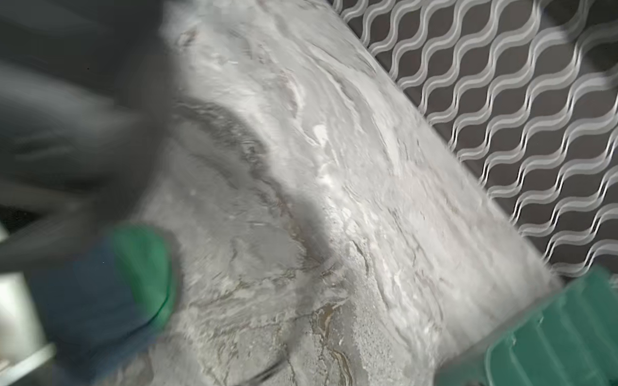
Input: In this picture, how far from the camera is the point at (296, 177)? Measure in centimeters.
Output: 39.4 centimeters
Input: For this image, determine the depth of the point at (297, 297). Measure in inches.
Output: 12.6 inches
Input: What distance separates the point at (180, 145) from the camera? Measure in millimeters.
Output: 356 millimeters
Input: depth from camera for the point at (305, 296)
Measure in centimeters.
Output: 32.4 centimeters
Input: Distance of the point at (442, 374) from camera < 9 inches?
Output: No
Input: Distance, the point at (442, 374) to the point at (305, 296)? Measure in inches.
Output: 6.1 inches
